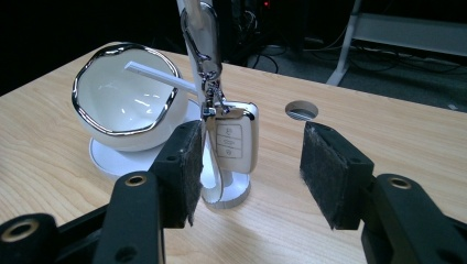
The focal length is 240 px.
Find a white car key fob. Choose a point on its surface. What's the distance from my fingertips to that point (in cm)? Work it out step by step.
Where the fingertips would meet: pixel (252, 145), depth ≈ 11.2 cm
White car key fob: pixel (234, 139), depth ≈ 18.2 cm
Forward = object depth - fingertip depth = 18.2 - 11.2 = 7.0 cm
Right of the fingertips ≈ -0.8 cm
Down from the fingertips ≈ -0.1 cm
Distance = √(forward² + right² + down²) = √(7.0² + (-0.8)² + (-0.1)²) = 7.0 cm
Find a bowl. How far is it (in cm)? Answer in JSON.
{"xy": [130, 107], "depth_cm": 33.6}
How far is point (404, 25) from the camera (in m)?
1.214
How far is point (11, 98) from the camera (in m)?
0.474
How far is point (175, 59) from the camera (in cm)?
52.4
